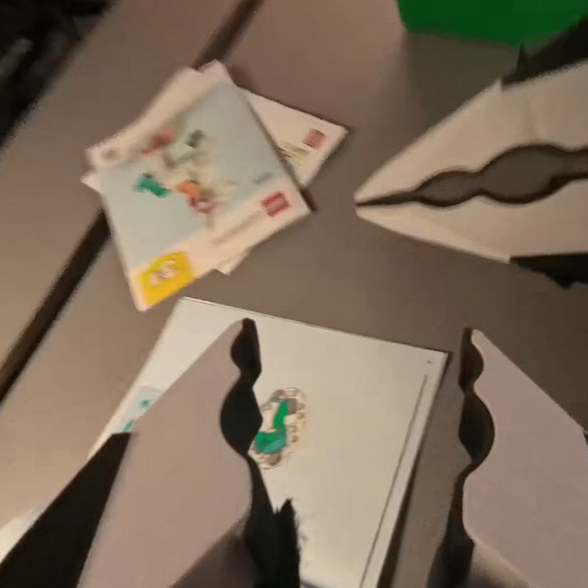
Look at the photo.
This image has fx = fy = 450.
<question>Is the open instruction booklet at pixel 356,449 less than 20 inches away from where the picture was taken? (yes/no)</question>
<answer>yes</answer>
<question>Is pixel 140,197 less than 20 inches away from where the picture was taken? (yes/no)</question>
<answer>yes</answer>
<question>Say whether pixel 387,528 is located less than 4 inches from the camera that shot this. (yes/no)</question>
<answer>no</answer>
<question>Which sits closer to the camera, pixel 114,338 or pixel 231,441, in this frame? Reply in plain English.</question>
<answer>It's pixel 231,441.</answer>
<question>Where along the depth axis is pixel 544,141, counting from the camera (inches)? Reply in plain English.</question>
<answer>About 6.0 inches from the camera.</answer>
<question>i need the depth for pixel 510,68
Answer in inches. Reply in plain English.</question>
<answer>11.8 inches or so.</answer>
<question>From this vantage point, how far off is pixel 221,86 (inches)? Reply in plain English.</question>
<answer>That's 15.2 inches.</answer>
